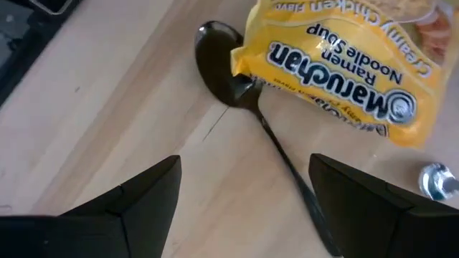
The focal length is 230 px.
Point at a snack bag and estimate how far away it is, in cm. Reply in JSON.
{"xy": [361, 54], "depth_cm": 14.4}
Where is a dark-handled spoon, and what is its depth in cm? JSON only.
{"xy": [237, 89], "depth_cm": 17.8}
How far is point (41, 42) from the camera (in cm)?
19.0
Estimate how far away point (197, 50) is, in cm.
17.3
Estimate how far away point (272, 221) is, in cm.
18.4
